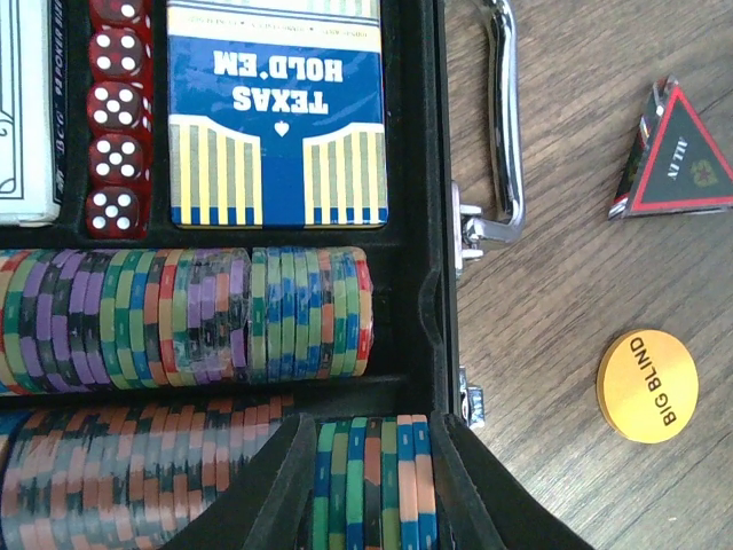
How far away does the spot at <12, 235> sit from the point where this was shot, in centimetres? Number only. 12.6
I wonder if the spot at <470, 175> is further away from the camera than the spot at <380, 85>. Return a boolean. true
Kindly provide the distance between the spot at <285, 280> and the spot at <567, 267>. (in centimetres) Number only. 12.4
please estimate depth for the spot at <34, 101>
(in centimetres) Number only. 12.5
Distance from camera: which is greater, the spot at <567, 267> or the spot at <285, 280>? spot at <567, 267>
